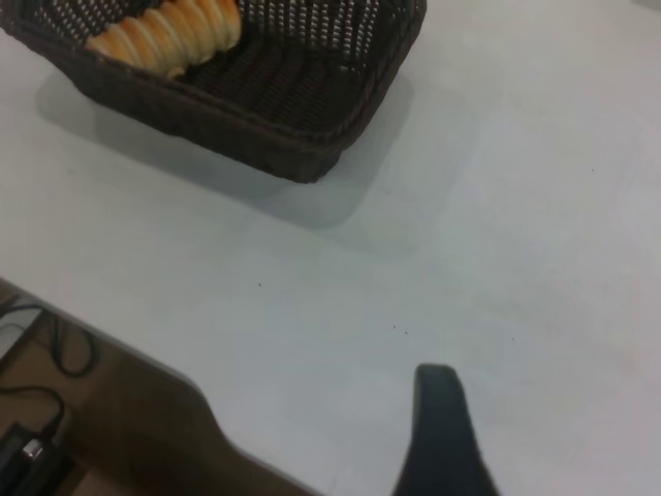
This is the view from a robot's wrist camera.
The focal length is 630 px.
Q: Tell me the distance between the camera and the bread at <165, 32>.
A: It's about 529 mm away.
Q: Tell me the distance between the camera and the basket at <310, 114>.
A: It's about 555 mm away.
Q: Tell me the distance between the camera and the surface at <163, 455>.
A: It's about 1284 mm away.
